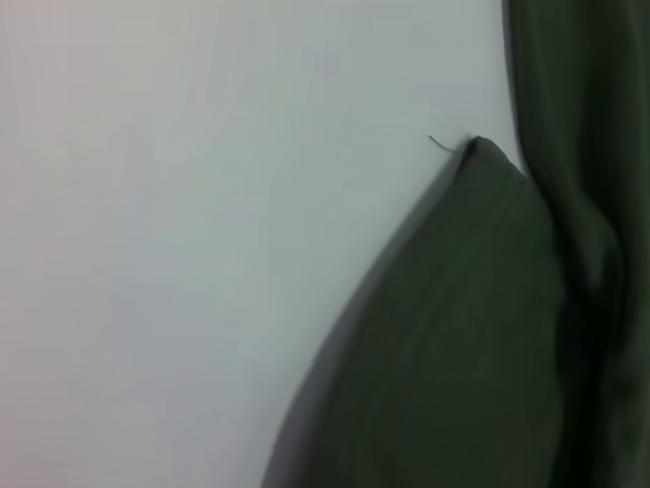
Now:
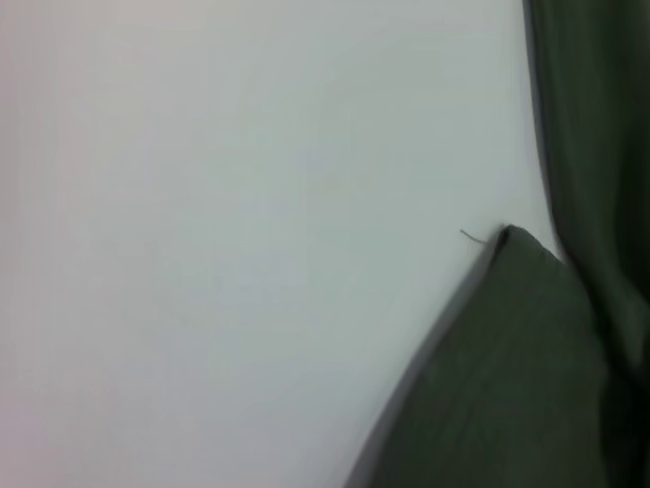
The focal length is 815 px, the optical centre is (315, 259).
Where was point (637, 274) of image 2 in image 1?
[599, 194]
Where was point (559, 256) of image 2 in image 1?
[523, 171]
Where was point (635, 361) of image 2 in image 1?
[595, 279]
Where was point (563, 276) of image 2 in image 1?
[527, 192]
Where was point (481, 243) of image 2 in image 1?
[449, 151]
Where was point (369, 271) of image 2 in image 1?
[336, 166]
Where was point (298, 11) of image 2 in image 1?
out of view
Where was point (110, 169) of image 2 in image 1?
[64, 21]
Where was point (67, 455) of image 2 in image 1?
[10, 322]
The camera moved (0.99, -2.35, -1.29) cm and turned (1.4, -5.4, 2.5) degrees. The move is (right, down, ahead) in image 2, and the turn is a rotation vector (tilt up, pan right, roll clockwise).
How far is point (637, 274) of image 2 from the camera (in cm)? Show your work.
Same point in image 1: (599, 194)
Lens distortion: small
Corrected for the turn = (599, 194) rotated by (-1.4, 5.4, -2.5) degrees = (685, 197)
Parallax in y = 197 - 274 = -77 px
Pixels from centre = 197 - 259 = -62 px
Depth = (focal length × move down - pixels from centre × move ahead) / parallax = (815 × (-2.35) - (-62) × (-1.29)) / (-77) = (-1915.25 - 79.98) / (-77) = -1995.23 / (-77) = 25.9 cm
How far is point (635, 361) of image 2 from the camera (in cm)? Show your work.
Same point in image 1: (595, 279)
Lens distortion: small
Corrected for the turn = (595, 279) rotated by (-1.4, 5.4, -2.5) degrees = (685, 286)
Parallax in y = 286 - 361 = -75 px
Pixels from centre = 286 - 259 = 27 px
Depth = (focal length × move down - pixels from centre × move ahead) / parallax = (815 × (-2.35) - 27 × (-1.29)) / (-75) = (-1915.25 - (-34.83)) / (-75) = -1880.42 / (-75) = 25.1 cm
